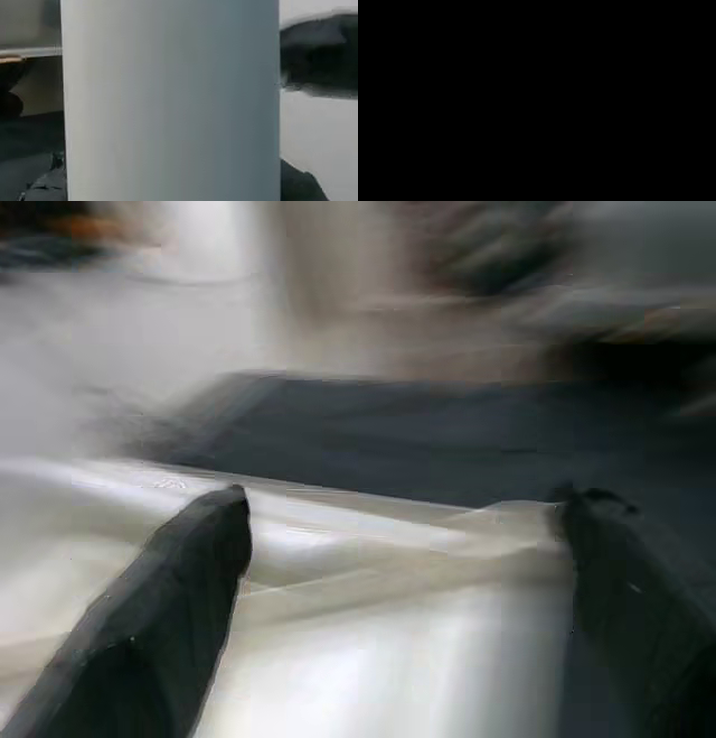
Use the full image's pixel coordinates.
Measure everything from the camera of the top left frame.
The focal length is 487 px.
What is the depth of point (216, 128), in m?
0.063
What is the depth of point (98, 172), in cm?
6.5
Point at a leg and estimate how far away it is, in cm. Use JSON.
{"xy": [169, 133], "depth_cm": 6.2}
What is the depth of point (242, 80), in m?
0.064
